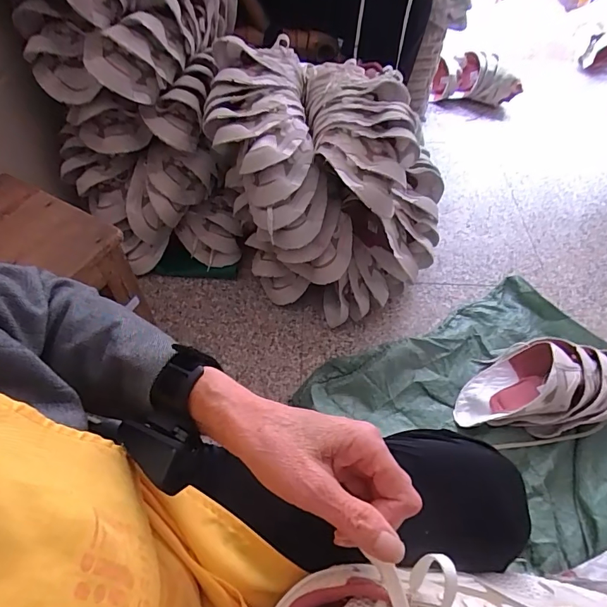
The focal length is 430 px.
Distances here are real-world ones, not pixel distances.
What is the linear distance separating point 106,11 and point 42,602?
74.7cm

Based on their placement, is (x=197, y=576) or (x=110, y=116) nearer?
(x=197, y=576)

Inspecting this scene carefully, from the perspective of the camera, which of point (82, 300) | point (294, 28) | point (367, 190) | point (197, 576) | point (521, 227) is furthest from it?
point (521, 227)

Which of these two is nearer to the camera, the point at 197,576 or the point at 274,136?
the point at 197,576

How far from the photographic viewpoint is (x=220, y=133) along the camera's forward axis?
67.2 cm

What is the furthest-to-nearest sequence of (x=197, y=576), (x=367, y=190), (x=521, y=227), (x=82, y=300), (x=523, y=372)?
(x=521, y=227) → (x=523, y=372) → (x=367, y=190) → (x=82, y=300) → (x=197, y=576)

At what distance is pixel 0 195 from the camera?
0.53 metres

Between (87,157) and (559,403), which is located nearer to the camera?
(559,403)

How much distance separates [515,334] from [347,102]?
53.8 centimetres

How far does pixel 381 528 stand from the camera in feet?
0.75

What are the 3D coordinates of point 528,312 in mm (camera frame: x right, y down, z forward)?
(451, 17, 857)

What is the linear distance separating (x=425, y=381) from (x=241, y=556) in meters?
0.55

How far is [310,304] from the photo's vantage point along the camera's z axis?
904 millimetres

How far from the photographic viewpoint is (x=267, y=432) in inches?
9.60

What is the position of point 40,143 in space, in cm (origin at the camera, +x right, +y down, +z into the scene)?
(-47.2, -28.8, 77.0)

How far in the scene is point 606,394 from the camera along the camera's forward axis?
0.69 m

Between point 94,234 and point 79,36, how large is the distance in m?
0.43

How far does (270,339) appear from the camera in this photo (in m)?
0.86

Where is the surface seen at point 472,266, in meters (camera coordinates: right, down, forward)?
(0.378, -0.083, 0.956)

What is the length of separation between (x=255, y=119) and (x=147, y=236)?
1.146 feet

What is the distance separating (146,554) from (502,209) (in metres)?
1.03

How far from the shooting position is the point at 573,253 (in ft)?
3.18

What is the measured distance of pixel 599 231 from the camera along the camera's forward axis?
993mm
